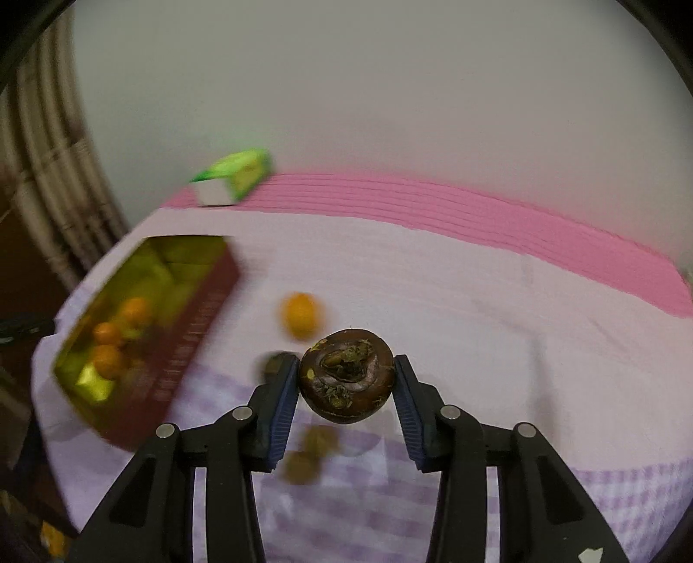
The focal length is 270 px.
Operator: If both were identical tools, which would look smaller to this wrist camera, the orange citrus fruit at <301, 317> or the dark brown round fruit at <346, 375>?
Robot: The orange citrus fruit.
Operator: Panning which way, left or right, would be sensible if you want the gold-lined tin at <144, 268> centred in the shot?
Robot: Left.
Operator: In a depth map where nearer surfaces are rendered brighter, which of the orange citrus fruit at <301, 317> or the dark brown round fruit at <346, 375> would appear darker?
Robot: The orange citrus fruit.
